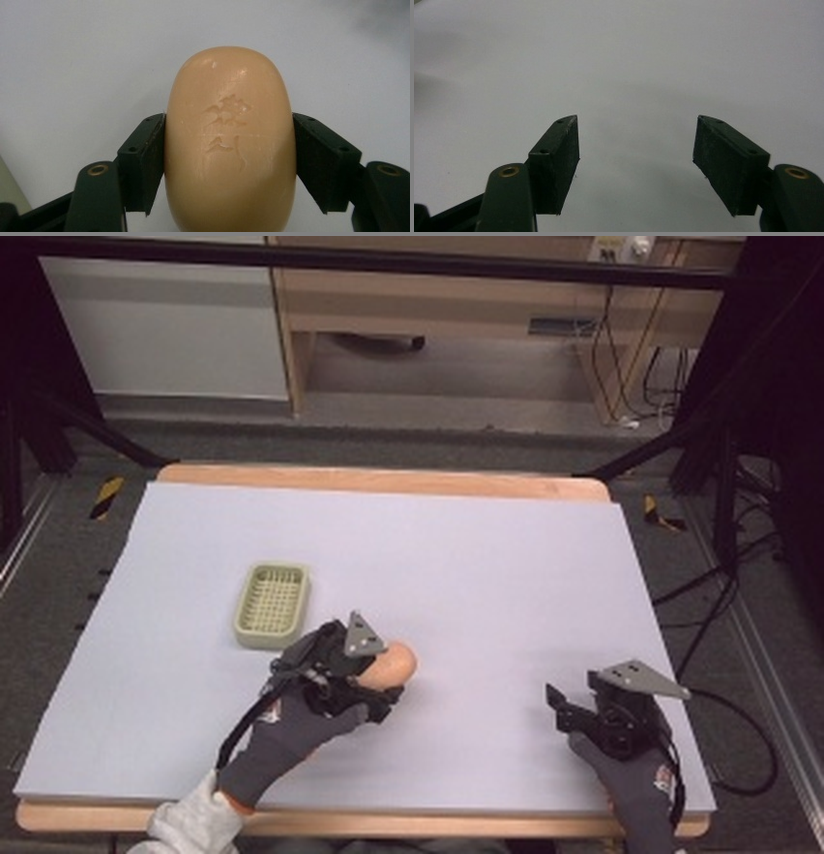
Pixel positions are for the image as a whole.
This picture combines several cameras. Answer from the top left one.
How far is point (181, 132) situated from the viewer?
81mm

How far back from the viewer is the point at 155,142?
0.079m

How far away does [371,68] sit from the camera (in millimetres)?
184

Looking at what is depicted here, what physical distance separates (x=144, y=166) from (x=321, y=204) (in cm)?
6.2

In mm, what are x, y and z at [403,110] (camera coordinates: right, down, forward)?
(158, -4, 166)

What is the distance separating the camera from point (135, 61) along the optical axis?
19.7 cm

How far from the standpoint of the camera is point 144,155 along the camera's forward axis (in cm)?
6.9

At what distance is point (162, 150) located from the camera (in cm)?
8.7

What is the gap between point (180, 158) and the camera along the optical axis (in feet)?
0.259

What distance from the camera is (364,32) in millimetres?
201

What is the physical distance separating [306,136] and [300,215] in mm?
85

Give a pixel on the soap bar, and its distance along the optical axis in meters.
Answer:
[229,140], 0.077 meters

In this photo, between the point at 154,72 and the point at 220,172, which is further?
the point at 154,72

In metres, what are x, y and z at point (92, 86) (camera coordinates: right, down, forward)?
(-0.101, -0.027, 0.187)

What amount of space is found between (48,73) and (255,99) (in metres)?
0.204

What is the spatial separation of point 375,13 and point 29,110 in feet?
1.116

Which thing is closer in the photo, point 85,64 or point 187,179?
point 187,179

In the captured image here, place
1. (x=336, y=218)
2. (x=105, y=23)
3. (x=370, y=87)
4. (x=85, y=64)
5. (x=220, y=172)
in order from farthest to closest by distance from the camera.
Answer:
(x=105, y=23) > (x=85, y=64) > (x=370, y=87) > (x=336, y=218) > (x=220, y=172)
